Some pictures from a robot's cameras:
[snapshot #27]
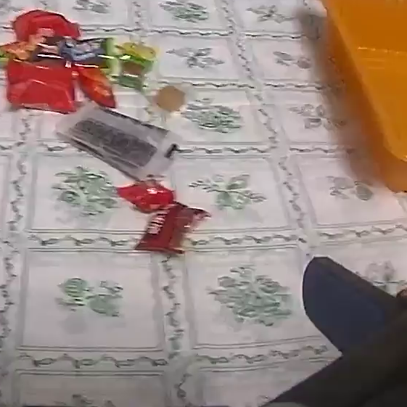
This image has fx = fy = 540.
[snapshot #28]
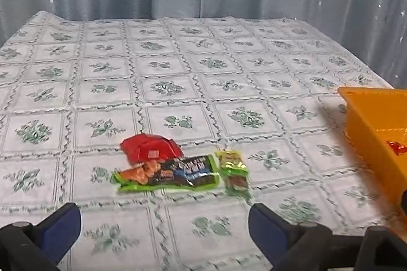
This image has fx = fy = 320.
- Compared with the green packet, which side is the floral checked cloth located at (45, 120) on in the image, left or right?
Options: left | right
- left
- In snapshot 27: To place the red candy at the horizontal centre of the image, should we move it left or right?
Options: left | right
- right
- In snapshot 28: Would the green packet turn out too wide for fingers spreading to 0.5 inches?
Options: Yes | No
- Yes
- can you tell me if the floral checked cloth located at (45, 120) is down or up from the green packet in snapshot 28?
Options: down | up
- up
